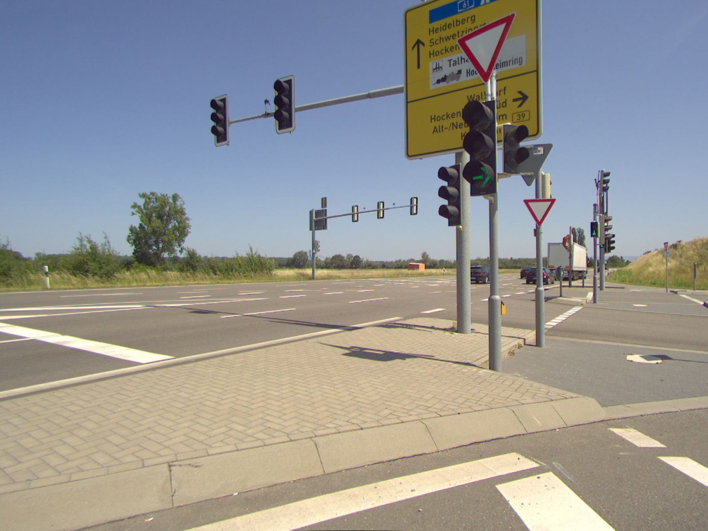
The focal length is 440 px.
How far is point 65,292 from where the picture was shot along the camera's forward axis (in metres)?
17.2

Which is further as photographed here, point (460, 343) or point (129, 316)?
point (129, 316)

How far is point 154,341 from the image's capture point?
7.66 metres

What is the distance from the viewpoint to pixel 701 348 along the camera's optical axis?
7.93 m

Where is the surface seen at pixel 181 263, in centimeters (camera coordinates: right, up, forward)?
(-1238, 12, 3136)

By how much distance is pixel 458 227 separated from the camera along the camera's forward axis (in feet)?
28.4

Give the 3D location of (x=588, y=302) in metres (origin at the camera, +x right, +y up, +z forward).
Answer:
(9.00, -1.37, 16.66)

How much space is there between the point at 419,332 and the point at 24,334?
726 cm

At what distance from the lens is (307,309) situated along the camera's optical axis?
1284 centimetres

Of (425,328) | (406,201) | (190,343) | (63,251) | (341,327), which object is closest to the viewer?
(190,343)

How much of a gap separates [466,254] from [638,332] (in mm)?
4591

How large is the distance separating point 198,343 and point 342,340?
2.50m

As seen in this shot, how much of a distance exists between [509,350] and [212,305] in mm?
9152

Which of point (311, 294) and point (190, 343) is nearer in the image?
point (190, 343)

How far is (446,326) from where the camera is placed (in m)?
8.84

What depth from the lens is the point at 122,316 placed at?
10.6 metres

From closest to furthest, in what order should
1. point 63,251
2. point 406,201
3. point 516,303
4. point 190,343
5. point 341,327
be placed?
point 190,343 → point 341,327 → point 516,303 → point 63,251 → point 406,201

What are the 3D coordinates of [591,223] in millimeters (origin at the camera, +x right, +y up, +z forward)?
(9686, 1637, 17730)

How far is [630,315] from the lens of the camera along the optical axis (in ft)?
42.0

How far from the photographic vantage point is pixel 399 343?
22.7 feet

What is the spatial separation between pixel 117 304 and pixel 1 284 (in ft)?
37.1

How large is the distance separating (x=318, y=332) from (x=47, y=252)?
23.2 meters

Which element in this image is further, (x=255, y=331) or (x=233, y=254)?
(x=233, y=254)
